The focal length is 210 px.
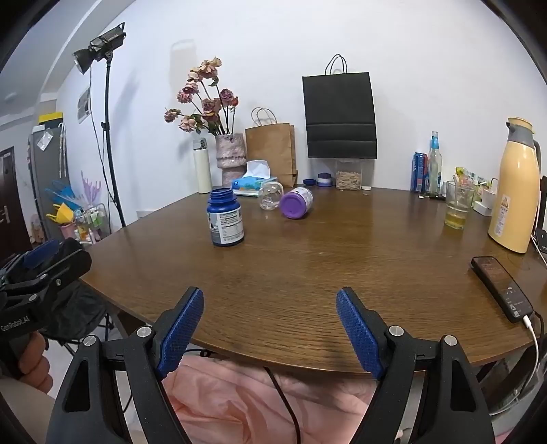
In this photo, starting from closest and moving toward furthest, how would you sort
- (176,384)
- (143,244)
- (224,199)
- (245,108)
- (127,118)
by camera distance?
(176,384) < (224,199) < (143,244) < (245,108) < (127,118)

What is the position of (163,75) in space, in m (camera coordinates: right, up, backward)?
(-0.628, 0.915, -0.861)

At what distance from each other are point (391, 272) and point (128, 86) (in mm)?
1731

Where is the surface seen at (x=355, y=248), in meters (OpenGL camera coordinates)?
(0.148, -0.029, -0.342)

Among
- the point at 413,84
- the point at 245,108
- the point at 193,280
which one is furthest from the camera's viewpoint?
the point at 245,108

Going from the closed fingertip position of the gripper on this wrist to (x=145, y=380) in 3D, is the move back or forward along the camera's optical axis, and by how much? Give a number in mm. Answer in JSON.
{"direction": "back", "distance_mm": 85}

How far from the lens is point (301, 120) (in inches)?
30.90

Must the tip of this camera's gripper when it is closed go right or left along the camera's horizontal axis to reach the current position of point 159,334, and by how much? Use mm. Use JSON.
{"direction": "left", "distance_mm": 46}

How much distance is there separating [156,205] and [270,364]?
1.346m

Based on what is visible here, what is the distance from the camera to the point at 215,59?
0.520 metres

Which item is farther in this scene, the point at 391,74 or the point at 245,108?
the point at 245,108

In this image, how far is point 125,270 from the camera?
1.037 ft

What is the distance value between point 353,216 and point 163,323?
480mm

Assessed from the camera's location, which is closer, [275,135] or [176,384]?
[176,384]

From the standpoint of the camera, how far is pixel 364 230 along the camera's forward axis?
0.406m

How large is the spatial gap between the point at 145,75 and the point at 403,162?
1.539m

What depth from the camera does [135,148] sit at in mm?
1125

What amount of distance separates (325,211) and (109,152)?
1.038 metres

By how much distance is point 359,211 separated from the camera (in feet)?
1.675

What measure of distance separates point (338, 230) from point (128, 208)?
1.585 metres

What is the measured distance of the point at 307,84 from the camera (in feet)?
2.043

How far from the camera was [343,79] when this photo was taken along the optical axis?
0.559m

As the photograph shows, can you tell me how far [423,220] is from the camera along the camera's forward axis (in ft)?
1.436

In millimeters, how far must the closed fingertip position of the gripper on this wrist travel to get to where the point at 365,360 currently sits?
74

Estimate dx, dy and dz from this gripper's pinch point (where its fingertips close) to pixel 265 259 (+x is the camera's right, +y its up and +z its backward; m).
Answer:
(-0.009, -0.007, -0.205)

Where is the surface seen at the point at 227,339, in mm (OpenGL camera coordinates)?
(-43, -109, -189)
